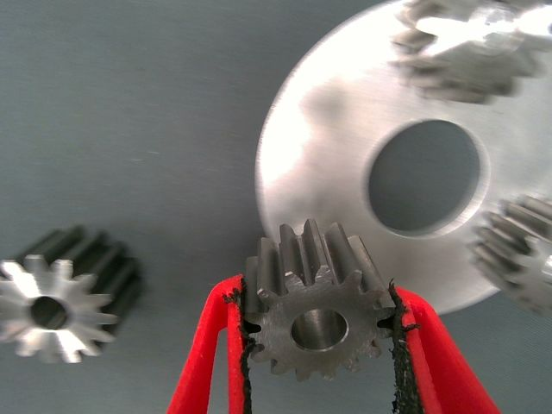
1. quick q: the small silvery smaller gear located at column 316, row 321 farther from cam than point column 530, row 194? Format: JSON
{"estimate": false}
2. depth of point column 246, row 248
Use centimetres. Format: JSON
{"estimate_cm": 15.7}
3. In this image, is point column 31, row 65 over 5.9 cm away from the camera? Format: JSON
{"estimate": true}
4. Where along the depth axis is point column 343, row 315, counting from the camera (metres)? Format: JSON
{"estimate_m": 0.085}
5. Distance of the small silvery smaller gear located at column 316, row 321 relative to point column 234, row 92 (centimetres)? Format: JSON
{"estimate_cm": 9.2}
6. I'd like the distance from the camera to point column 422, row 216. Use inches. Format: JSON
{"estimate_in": 6.1}
